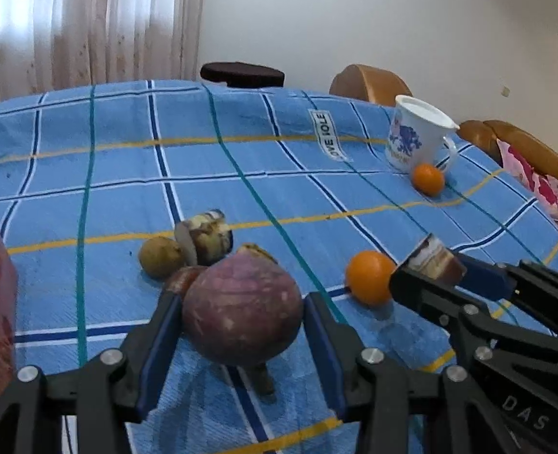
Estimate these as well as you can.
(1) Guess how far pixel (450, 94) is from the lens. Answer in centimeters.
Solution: 220.4 centimeters or so.
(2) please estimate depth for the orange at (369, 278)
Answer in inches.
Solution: Close to 7.3 inches.
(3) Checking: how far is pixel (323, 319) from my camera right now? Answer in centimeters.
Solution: 10.0 centimeters, roughly.
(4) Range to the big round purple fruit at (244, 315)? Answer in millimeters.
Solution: The depth is 100 millimeters.
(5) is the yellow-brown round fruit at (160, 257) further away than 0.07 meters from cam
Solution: Yep
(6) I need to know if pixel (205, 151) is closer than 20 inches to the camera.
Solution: Yep
